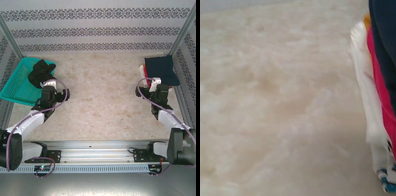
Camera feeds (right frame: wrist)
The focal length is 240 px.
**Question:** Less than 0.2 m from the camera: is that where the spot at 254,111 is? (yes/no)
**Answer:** No

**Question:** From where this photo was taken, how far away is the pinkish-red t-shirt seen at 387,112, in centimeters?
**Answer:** Approximately 19.4 cm

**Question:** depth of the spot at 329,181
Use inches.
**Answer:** Approximately 8.8 in

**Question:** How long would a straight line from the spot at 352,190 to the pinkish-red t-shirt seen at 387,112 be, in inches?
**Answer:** Approximately 3.2 in

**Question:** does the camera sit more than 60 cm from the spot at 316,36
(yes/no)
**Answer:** No

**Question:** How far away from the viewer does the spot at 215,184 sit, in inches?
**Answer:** Approximately 9.8 in

